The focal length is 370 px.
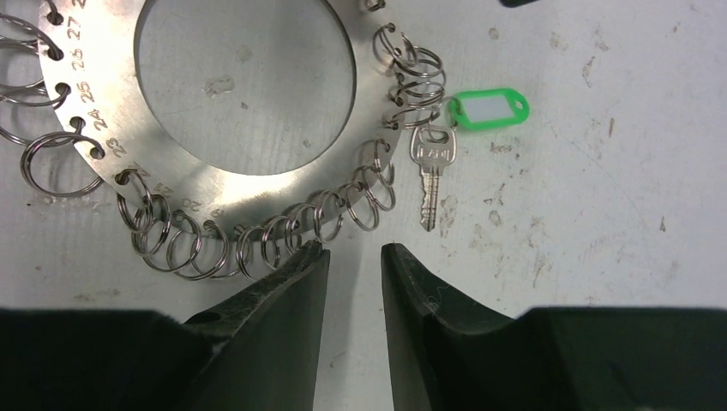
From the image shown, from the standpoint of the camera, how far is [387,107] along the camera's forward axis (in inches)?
6.93

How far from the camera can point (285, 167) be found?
0.520 ft

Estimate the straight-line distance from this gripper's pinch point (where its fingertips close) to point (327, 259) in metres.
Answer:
0.02

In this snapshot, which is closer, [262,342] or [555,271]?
[262,342]

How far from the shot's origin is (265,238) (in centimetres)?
15.3

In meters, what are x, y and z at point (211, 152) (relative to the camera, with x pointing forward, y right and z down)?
(0.146, -0.059, -0.021)

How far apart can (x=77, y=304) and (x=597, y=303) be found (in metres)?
0.29

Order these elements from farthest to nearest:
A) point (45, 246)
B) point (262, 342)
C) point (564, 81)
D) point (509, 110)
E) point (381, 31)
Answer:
point (564, 81)
point (509, 110)
point (381, 31)
point (45, 246)
point (262, 342)

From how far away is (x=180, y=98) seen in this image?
141mm

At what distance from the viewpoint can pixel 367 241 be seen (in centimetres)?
17.6

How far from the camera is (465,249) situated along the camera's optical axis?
19.9 cm

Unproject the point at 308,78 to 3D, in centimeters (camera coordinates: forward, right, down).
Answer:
(16.0, -2.3, -5.5)

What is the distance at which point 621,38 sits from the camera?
24.1 cm

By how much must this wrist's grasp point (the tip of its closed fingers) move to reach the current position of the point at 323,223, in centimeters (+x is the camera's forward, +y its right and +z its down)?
(1.5, -1.3, -1.0)

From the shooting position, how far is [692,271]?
29.0cm

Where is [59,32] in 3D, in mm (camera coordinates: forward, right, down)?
(124, -102, -58)

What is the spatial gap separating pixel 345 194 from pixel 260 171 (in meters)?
0.04

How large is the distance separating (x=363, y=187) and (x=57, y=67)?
121 millimetres

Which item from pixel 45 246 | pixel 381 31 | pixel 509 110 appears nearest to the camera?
pixel 45 246

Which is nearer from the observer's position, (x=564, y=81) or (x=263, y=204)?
(x=263, y=204)

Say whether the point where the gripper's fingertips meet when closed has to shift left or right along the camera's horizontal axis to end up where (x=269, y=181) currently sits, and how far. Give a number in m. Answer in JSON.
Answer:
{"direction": "left", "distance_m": 0.035}

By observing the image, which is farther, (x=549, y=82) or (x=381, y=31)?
(x=549, y=82)

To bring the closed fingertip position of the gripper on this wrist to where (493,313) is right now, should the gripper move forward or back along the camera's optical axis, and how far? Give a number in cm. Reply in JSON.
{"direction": "back", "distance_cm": 6.8}

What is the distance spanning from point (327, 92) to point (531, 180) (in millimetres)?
130

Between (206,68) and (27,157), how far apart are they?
6.7cm

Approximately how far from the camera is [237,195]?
151 millimetres

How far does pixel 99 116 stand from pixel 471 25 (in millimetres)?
173
